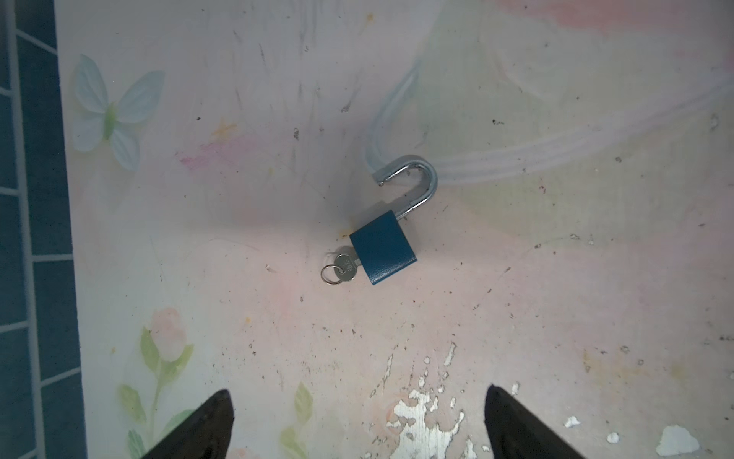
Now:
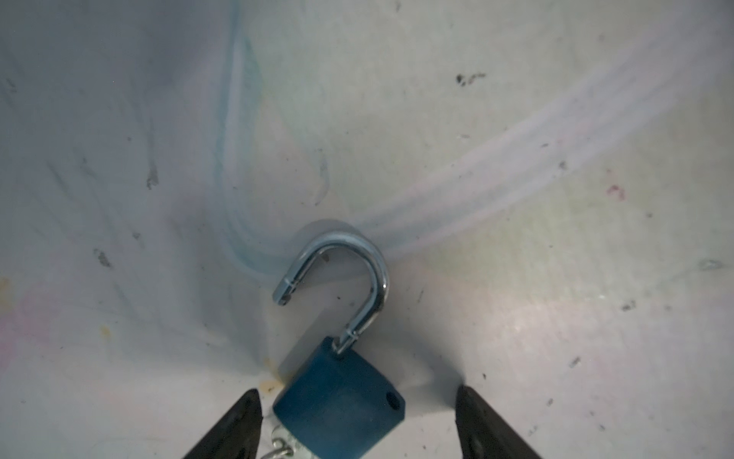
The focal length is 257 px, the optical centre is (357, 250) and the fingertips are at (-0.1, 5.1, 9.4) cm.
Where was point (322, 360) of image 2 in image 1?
[389, 215]
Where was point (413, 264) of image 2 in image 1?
[447, 191]
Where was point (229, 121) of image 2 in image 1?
[394, 99]
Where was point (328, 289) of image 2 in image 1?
[402, 189]
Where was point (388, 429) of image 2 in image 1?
[406, 263]
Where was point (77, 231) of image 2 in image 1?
[292, 116]
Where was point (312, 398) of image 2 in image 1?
[375, 231]
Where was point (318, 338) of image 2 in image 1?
[385, 212]
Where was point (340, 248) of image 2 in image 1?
[418, 169]
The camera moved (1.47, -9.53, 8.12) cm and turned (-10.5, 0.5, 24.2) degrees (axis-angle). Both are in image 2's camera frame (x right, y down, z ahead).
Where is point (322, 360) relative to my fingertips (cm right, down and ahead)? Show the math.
Same point in image 1: (389, 215)
Lens distortion: small
Corrected for the turn = (389, 215) rotated by (10.5, -0.5, -24.2) degrees = (360, 156)
Shift in y = 156 − 360 = -204 px
Pixels from centre = 156 − 250 = -94 px
Depth = (focal length × move down − pixels from centre × move ahead) ÷ shift = (257 × (-9.53) − (-94) × 8.12) ÷ (-204) = (-2449.21 − (-763.28)) ÷ (-204) = -1685.93 ÷ (-204) = 8.3 cm
Right of the camera ≈ -1.1 cm
Down from the camera ≈ 3.3 cm
From the fingertips = (right, down, depth) − fingertips = (-1.1, 3.3, 8.3) − (-0.1, 5.1, 9.4) = (-1.0, -1.8, -1.1) cm
Between the fingers? no
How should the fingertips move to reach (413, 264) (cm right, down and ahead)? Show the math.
Same point in image 1: (447, 191)
Lens distortion: small
Corrected for the turn = (447, 191) rotated by (10.5, -0.5, -24.2) degrees = (407, 106)
Shift in y = 106 − 264 = -158 px
Pixels from centre = 106 − 250 = -144 px
Depth = (focal length × move down − pixels from centre × move ahead) ÷ shift = (257 × (-9.53) − (-144) × 8.12) ÷ (-158) = (-2449.21 − (-1169.28)) ÷ (-158) = -1279.93 ÷ (-158) = 8.1 cm
Right of the camera = (x − centre x) × depth ÷ focal length = (413 − 357) × 8.1 ÷ 257 = 1.8 cm
Down from the camera = (y − centre y) × depth ÷ focal length = (264 − 250) × 8.1 ÷ 257 = 0.4 cm
From the fingertips = (right, down, depth) − fingertips = (1.8, 0.4, 8.1) − (-0.1, 5.1, 9.4) = (1.9, -4.7, -1.3) cm
Between the fingers? no
